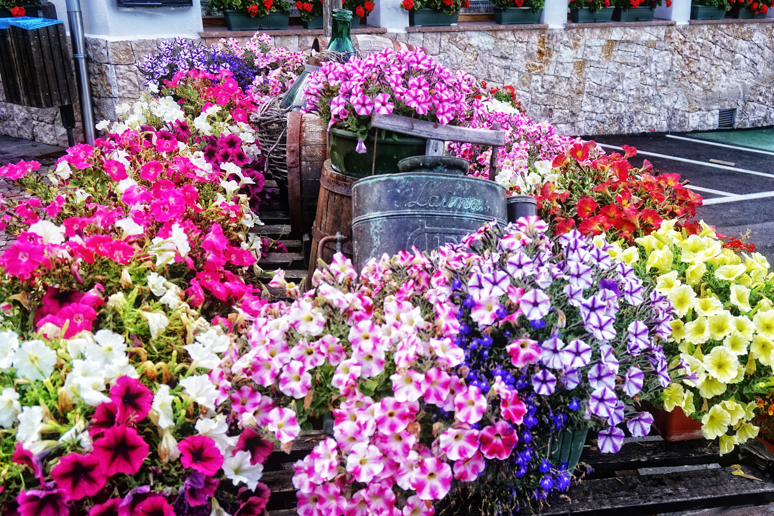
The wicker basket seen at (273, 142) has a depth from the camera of 290 cm.
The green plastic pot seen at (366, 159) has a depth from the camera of 222 cm.
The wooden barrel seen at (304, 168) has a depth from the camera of 258 cm.
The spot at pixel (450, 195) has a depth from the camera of 198 cm.
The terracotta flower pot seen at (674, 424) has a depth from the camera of 183 cm.
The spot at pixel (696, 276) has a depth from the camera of 185 cm.
